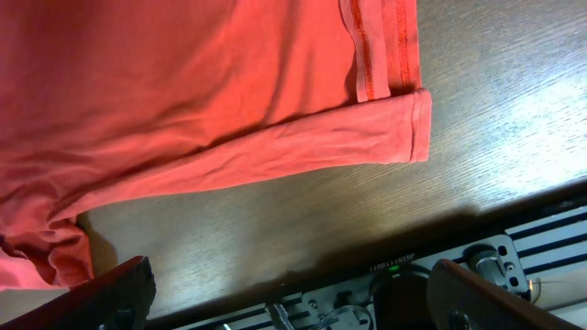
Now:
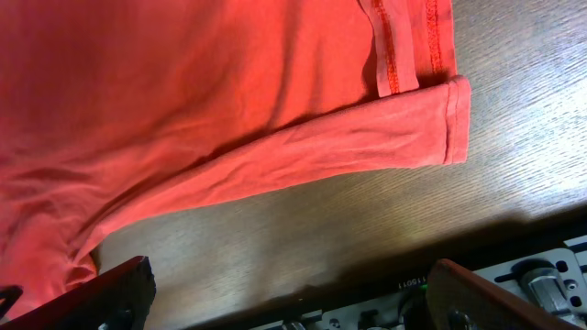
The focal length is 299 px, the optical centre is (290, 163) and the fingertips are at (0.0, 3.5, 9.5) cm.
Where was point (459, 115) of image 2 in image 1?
[422, 121]
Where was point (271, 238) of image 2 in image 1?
[258, 226]
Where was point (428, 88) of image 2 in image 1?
[398, 97]
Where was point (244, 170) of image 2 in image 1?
[238, 159]
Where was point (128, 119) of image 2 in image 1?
[134, 110]
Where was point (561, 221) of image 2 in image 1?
[504, 214]
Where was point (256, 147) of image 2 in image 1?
[250, 140]
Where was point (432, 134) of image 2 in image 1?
[400, 135]
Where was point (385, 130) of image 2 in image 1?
[362, 130]
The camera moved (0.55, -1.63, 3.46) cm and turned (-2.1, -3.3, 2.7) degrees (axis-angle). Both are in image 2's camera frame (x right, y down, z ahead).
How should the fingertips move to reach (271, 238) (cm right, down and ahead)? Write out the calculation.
In image 1: (258, 226)
Lens distortion: small
Without the rotation = (258, 226) rotated by (2.1, 3.3, -2.7) degrees = (278, 215)
Parallax in y = 215 - 238 = -23 px
Pixels from centre = 215 - 163 = 52 px
Depth = (focal length · move down - pixels from centre · move ahead) / parallax = (299 · (-1.63) - 52 · 3.46) / (-23) = (-487.37 - 179.92) / (-23) = -667.29 / (-23) = 29.0 cm
Right of the camera = (x - centre x) · depth / focal length = (271 - 290) · 29.0 / 299 = -1.8 cm
Down from the camera = (y - centre y) · depth / focal length = (238 - 163) · 29.0 / 299 = 7.3 cm
From the fingertips = (right, down, depth) - fingertips = (-1.8, 7.3, 29.0) - (0.0, 3.5, 9.5) = (-1.8, 3.8, 19.5) cm
If I closed now, would that point be between the fingertips? no
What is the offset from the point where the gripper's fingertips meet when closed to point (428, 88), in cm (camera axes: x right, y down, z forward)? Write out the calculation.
In image 1: (398, 97)
Lens distortion: small
Without the rotation = (398, 97) rotated by (2.1, 3.3, -2.7) degrees = (415, 78)
Parallax in x = 415 - 428 = -13 px
Pixels from centre = 415 - 290 = 125 px
Depth = (focal length · move right - pixels from centre · move ahead) / parallax = (299 · 0.55 - 125 · 3.46) / (-13) = (164.45 - 432.5) / (-13) = -268.05 / (-13) = 20.6 cm
Right of the camera ≈ 9.6 cm
Down from the camera ≈ -5.3 cm
From the fingertips = (right, down, depth) - fingertips = (9.6, -5.3, 20.6) - (0.0, 3.5, 9.5) = (9.6, -8.8, 11.1) cm
If I closed now, would that point be between the fingertips? no
